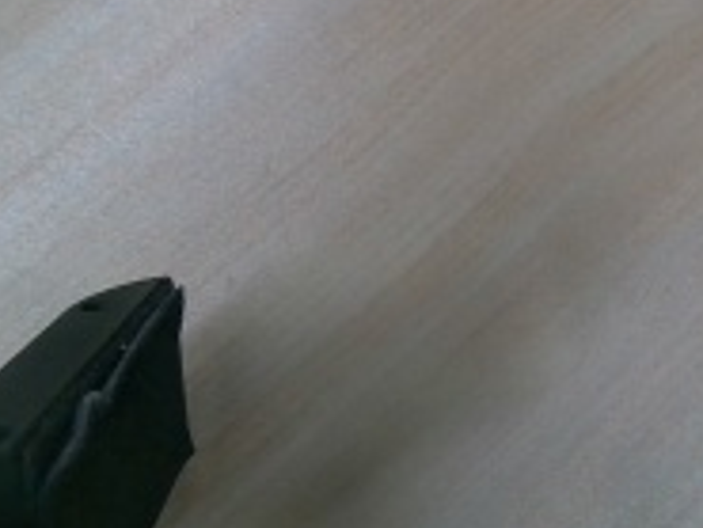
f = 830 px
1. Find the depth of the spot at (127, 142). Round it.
It's roughly 12 cm from the lens.
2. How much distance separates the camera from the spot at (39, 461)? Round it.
The spot at (39, 461) sits about 7 cm away.
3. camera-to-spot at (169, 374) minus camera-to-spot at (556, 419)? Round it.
Approximately -4 cm.
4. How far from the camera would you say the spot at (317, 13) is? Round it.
13 cm.
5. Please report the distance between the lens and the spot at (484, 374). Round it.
Maybe 13 cm.
